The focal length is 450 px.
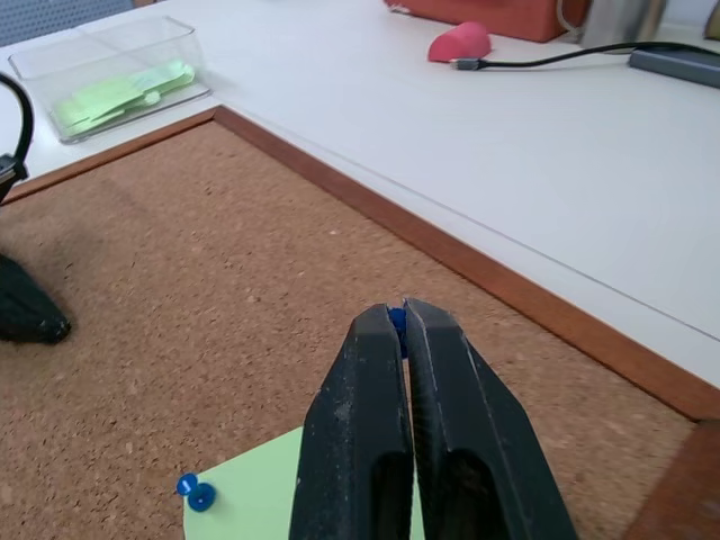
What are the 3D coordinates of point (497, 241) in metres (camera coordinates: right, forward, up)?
(0.076, 0.232, 0.016)

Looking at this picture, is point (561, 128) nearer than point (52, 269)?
No

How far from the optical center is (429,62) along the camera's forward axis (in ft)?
1.389

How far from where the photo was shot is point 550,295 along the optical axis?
189 mm

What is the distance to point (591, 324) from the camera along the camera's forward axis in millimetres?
177

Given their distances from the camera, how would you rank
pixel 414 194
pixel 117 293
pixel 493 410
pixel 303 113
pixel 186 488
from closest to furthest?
pixel 493 410 < pixel 186 488 < pixel 117 293 < pixel 414 194 < pixel 303 113

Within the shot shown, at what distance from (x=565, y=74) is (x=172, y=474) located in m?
0.410

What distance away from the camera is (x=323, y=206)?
0.257 metres

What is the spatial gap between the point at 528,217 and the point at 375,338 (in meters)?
0.194

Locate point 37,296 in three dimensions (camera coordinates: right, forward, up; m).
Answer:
(-0.143, 0.199, -0.012)

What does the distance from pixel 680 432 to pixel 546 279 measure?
0.272ft

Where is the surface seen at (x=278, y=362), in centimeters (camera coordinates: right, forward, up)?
(-3.0, 18.1, -3.8)

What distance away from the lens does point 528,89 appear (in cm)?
36.3

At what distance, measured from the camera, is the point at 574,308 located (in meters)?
0.183

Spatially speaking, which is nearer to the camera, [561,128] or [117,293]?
[117,293]

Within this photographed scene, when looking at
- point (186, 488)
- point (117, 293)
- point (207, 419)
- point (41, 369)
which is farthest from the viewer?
point (117, 293)

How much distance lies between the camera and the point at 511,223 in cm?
24.2

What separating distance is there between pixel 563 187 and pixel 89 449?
269 millimetres

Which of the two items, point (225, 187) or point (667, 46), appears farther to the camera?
point (667, 46)

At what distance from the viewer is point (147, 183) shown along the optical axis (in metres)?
0.294

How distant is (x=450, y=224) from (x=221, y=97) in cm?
27.4

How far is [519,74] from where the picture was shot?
0.385 metres

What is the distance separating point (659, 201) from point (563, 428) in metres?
0.166
